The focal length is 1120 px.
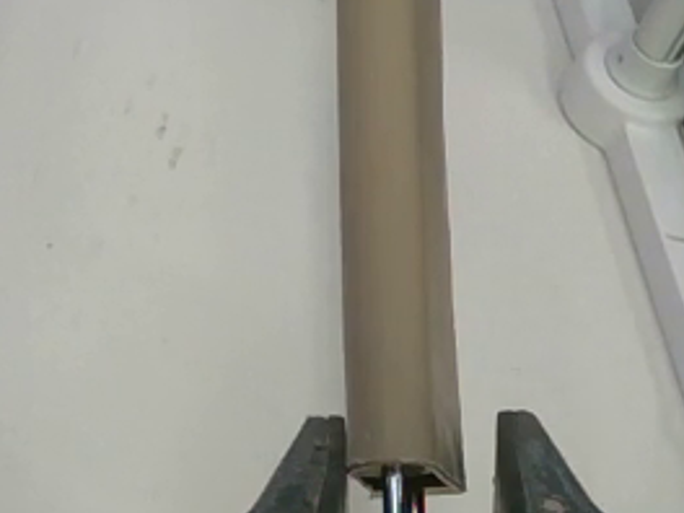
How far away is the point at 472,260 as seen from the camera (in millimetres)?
452

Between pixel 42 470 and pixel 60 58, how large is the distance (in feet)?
0.58

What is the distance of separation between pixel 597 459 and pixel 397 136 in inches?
11.84

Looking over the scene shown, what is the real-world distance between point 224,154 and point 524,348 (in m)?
0.14

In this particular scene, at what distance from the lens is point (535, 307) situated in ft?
1.47

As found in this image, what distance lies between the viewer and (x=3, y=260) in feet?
1.32

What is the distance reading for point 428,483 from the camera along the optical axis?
0.382 ft

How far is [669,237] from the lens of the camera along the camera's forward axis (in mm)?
459

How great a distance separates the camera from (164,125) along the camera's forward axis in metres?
0.46

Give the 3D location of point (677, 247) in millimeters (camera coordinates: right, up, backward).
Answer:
(141, 4, -458)

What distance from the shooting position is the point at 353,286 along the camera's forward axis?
0.14 metres

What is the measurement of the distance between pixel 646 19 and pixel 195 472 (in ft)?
0.90

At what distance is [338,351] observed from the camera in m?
0.41

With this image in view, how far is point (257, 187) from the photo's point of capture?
44.7 centimetres

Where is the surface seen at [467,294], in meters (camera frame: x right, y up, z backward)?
(0.051, -0.015, -0.442)

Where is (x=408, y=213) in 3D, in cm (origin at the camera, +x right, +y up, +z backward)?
(0.8, 0.5, -13.6)
